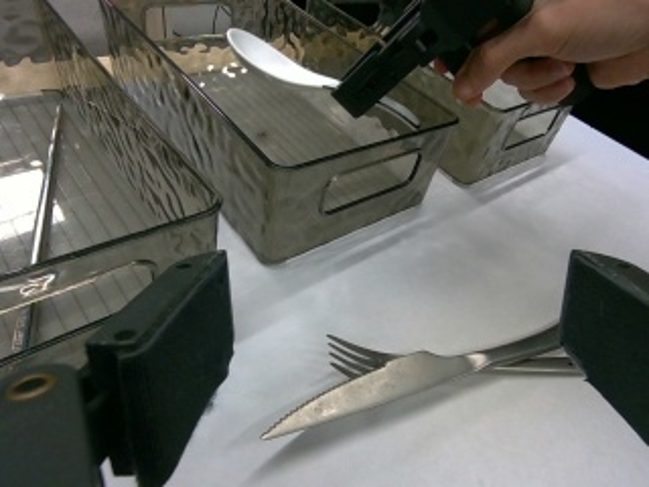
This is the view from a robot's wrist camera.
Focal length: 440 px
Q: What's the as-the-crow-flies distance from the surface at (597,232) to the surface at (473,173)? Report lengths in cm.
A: 12.2
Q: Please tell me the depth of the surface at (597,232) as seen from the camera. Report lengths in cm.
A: 36.6
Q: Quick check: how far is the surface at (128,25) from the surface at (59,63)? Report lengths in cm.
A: 6.6
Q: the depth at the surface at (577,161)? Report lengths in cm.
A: 45.4
